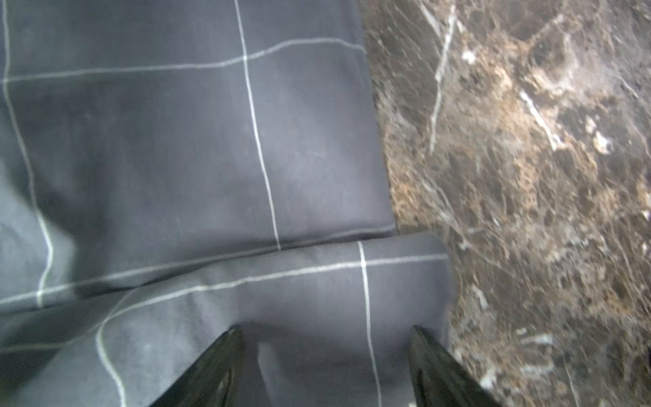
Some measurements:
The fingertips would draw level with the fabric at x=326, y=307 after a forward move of 1.0 cm.
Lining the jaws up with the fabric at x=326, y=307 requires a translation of 0.1 cm right and 0.5 cm up.
